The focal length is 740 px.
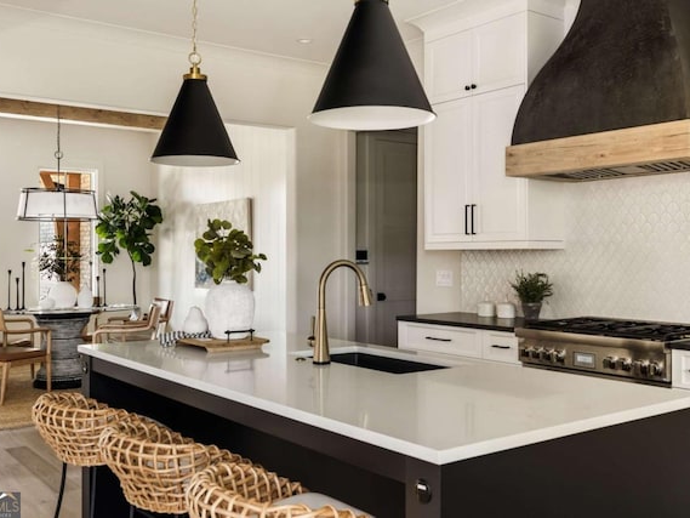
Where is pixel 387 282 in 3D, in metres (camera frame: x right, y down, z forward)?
(0.39, 0.21, 6.75)

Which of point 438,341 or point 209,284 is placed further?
point 209,284

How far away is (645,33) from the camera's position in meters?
3.58

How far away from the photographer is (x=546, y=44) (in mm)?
4347

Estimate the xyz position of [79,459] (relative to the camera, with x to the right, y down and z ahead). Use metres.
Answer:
(-0.92, 0.69, 2.55)

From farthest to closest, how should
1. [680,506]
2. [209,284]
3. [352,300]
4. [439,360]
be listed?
[209,284] > [352,300] > [439,360] > [680,506]

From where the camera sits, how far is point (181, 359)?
8.99ft

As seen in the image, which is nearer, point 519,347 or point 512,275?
point 519,347

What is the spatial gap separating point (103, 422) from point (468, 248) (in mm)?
2717

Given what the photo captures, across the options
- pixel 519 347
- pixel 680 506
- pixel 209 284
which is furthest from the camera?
pixel 209 284

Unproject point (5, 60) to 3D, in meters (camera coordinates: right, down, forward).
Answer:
(-2.16, -1.26, 4.66)

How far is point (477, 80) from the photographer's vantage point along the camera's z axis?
4528mm

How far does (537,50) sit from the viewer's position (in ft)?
14.1

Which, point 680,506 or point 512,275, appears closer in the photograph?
point 680,506

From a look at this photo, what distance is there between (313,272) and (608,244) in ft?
8.64

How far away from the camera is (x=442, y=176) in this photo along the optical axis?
4.79 m

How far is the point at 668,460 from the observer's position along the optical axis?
2.01 meters

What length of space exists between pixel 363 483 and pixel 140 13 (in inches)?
136

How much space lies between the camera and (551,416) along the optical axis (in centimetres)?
176

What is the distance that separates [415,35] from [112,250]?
539 centimetres

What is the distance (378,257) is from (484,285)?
1.78 meters

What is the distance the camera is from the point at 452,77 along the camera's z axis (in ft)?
15.4

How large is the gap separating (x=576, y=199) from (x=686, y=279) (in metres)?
0.82
